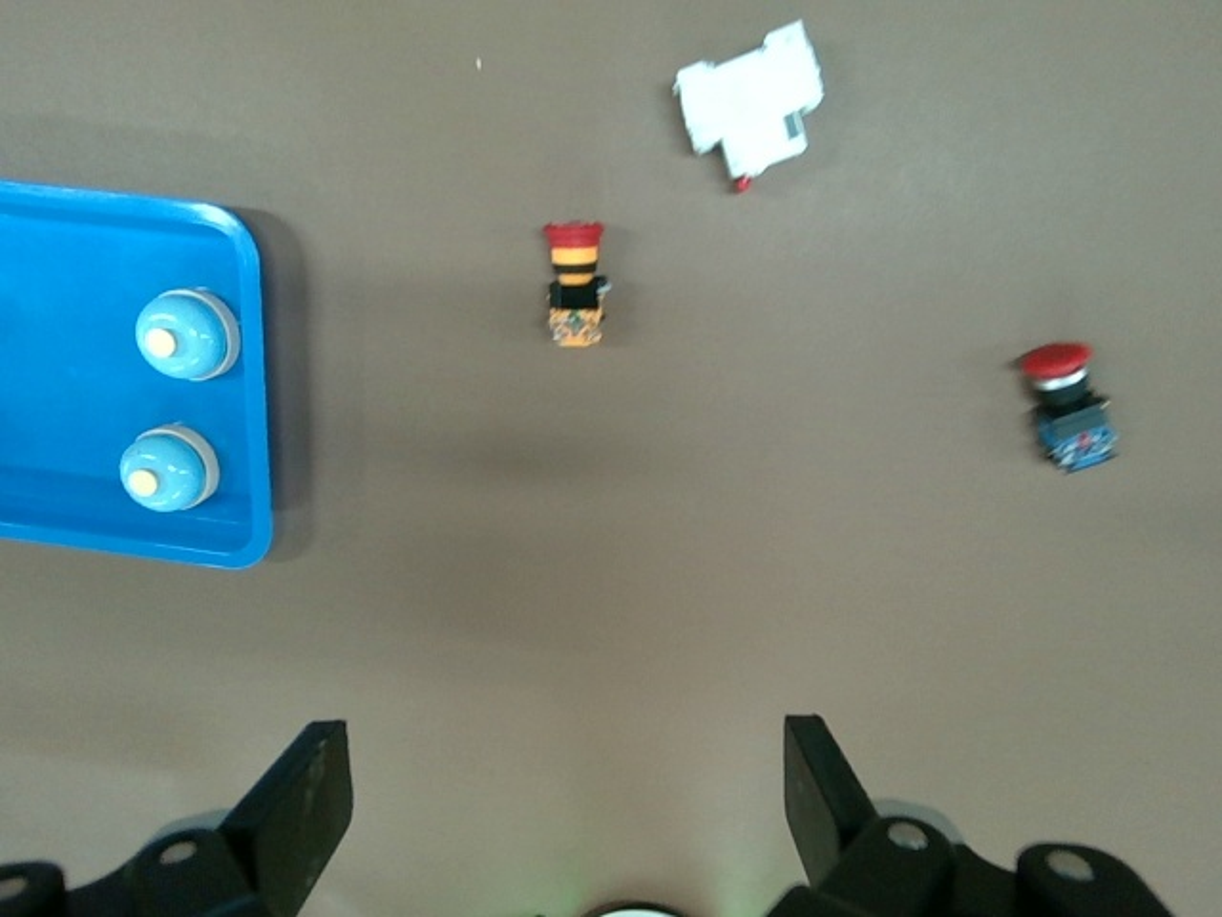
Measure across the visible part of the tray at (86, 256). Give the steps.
Real span ≈ 26.3 cm
Edge pixels: (136, 195), (136, 554)
Span in pixels = 554 - 195 = 359 px
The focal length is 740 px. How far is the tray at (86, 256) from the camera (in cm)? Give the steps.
Depth = focal length * real span / span in pixels = 740 * 26.3 / 359 = 54.2 cm
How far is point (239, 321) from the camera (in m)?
0.525
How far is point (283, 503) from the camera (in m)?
0.568
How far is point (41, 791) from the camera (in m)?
0.686
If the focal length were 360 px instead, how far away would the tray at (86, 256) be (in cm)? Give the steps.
Depth = focal length * real span / span in pixels = 360 * 26.3 / 359 = 26.4 cm
